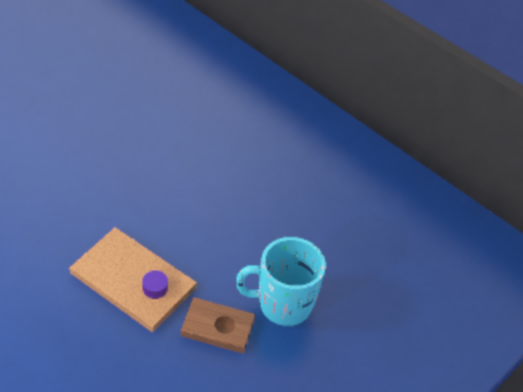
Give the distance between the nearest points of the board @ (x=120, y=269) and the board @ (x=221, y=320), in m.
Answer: 0.012
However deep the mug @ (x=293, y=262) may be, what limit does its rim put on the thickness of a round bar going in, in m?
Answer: 0.070
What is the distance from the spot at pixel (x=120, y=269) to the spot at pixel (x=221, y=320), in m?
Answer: 0.152
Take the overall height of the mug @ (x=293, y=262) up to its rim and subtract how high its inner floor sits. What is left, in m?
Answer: 0.088
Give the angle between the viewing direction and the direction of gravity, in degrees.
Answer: 41
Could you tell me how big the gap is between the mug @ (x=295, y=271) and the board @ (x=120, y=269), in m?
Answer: 0.061
